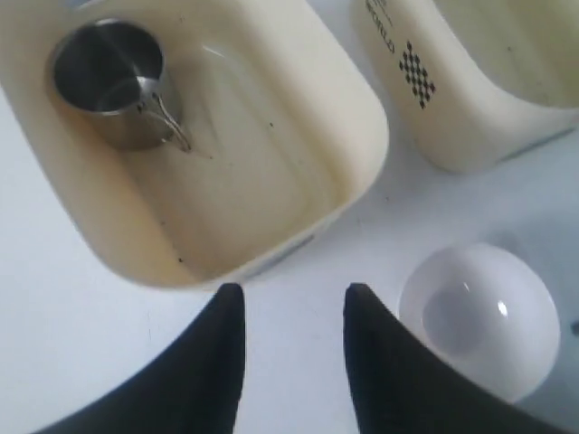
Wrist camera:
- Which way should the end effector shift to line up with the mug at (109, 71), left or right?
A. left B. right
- A. left
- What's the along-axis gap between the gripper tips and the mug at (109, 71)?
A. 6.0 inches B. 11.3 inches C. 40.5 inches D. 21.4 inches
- B. 11.3 inches
